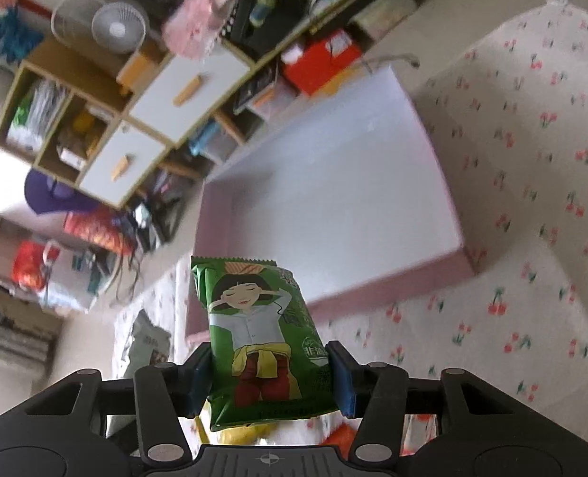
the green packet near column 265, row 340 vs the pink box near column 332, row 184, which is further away The pink box.
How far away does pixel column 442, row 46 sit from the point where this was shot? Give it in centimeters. Maybe 76 cm.
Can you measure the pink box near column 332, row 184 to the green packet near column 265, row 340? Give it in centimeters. Straight line: 23 cm.
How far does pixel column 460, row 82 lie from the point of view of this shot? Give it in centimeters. Looks like 28 cm.
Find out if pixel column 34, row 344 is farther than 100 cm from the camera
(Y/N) Y
